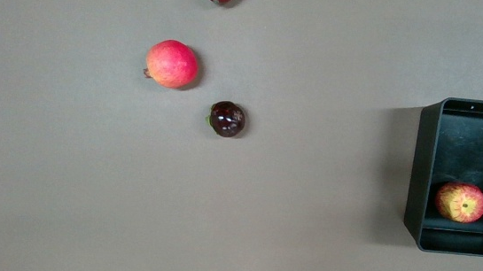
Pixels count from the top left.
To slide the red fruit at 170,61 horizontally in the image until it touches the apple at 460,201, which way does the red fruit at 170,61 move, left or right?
right
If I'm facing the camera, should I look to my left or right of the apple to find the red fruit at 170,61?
right
